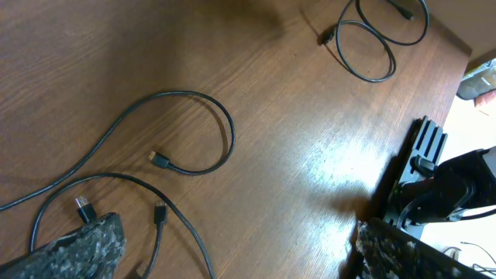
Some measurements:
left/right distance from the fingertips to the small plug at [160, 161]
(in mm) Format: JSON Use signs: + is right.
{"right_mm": -117}
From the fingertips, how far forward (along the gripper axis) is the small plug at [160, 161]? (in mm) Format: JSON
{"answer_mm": 219}
